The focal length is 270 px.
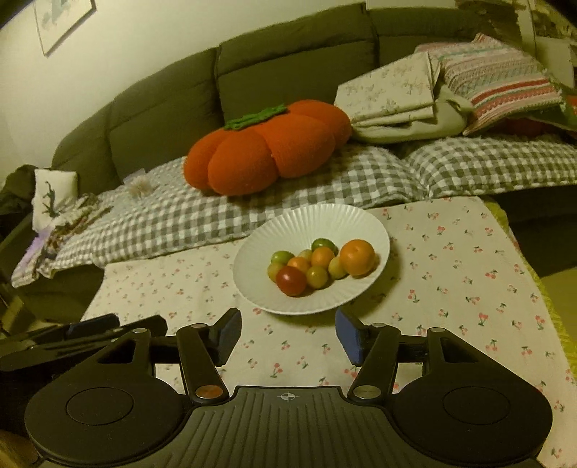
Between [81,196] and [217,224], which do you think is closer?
[217,224]

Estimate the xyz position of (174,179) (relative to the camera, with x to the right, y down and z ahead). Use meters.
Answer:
(-0.333, -0.202, 0.712)

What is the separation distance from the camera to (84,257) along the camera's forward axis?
584 mm

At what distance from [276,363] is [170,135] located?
37.45 inches

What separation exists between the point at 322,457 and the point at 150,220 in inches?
23.35

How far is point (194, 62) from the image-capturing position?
83.3cm

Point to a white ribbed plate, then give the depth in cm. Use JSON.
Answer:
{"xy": [260, 259], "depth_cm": 39.0}

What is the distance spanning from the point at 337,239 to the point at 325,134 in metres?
0.190

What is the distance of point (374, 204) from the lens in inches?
16.09

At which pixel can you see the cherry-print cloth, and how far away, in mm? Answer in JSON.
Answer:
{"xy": [468, 273], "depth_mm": 284}

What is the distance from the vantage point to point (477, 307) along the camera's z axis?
0.247 metres

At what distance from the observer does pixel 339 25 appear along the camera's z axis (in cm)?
65.7

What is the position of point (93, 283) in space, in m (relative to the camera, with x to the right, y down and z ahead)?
(-0.576, 0.101, 0.634)

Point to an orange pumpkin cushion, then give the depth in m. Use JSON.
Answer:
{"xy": [267, 147], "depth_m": 0.433}

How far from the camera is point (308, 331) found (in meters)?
0.298

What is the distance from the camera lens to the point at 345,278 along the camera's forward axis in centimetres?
32.6

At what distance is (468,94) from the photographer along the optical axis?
413mm

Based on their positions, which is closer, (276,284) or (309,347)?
(309,347)

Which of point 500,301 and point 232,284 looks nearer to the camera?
point 500,301

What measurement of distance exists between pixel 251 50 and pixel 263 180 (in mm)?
684

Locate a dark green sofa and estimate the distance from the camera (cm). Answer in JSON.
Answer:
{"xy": [288, 61], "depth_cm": 74.5}
